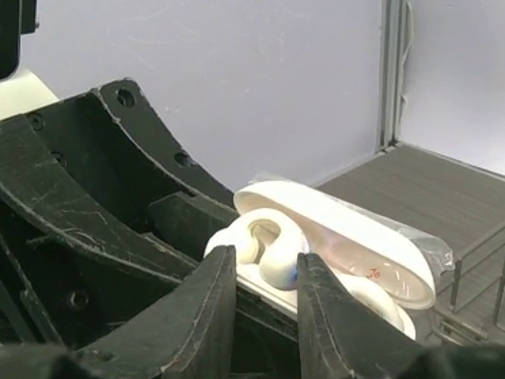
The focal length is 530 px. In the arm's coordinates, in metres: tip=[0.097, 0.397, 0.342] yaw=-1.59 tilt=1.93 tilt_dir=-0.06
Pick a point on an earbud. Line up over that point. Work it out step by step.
Earbud: at (268, 250)
Spot straight below the gripper: (262, 268)
Gap right in the image ≈ 0.002 m
Gap up in the image ≈ 0.004 m
Image right, in the arm's axes = (cos(yaw), sin(yaw)) = (cos(-1.59), sin(-1.59)) = (-0.019, -1.000)
Image up, in the arm's axes = (-sin(yaw), cos(yaw)) = (1.000, -0.019)
Move = gap right × image right + gap up × image up = 0.002 × (-0.019, -1.000) + 0.004 × (1.000, -0.019) = (0.004, -0.002) m
New position = tip + move = (0.097, 0.397) + (0.004, -0.002) = (0.101, 0.395) m
Distance to move = √(0.004² + (-0.002)²) = 0.004 m
Lined up already (within 0.02 m)? 0.004 < 0.02, so yes
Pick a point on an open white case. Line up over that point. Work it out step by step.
Open white case: at (341, 227)
Spot straight below the gripper: (262, 268)
Gap right in the image ≈ 0.023 m
Gap up in the image ≈ 0.007 m
Image right, in the arm's axes = (cos(yaw), sin(yaw)) = (cos(-1.59), sin(-1.59)) = (-0.019, -1.000)
Image up, in the arm's axes = (-sin(yaw), cos(yaw)) = (1.000, -0.019)
Move = gap right × image right + gap up × image up = 0.023 × (-0.019, -1.000) + 0.007 × (1.000, -0.019) = (0.007, -0.023) m
New position = tip + move = (0.097, 0.397) + (0.007, -0.023) = (0.104, 0.374) m
Distance to move = √(0.007² + (-0.023)²) = 0.024 m
Lined up already (within 0.02 m)? 0.024 ≥ 0.02, so no
